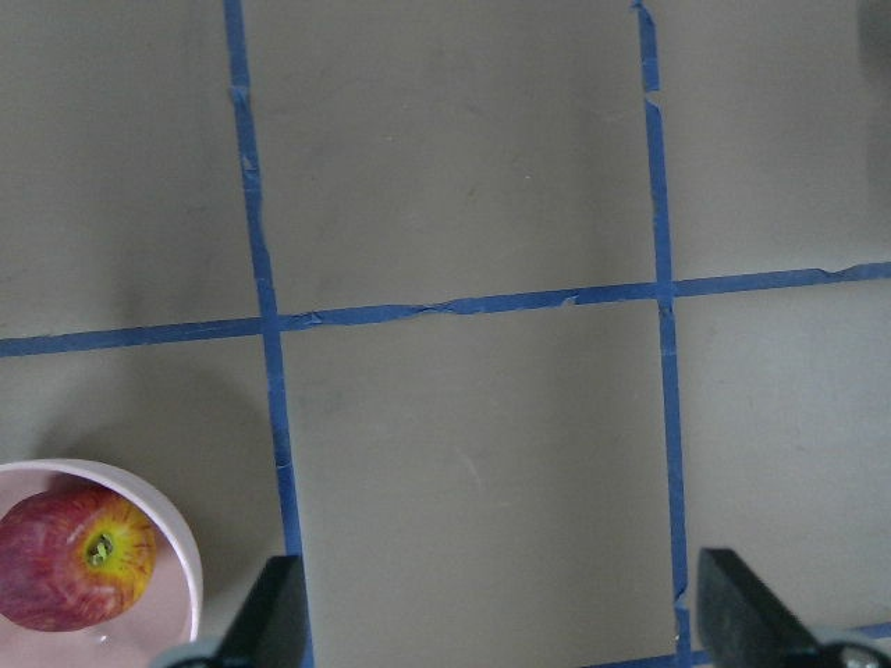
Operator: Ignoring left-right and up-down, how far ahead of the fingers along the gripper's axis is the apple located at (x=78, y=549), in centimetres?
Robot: 15.1 cm.
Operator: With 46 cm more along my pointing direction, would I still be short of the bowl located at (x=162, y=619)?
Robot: No.
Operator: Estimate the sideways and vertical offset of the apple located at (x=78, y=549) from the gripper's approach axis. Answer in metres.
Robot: Left by 0.194 m; down by 0.061 m.
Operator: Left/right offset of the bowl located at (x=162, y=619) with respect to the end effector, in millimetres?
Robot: Left by 182 mm.
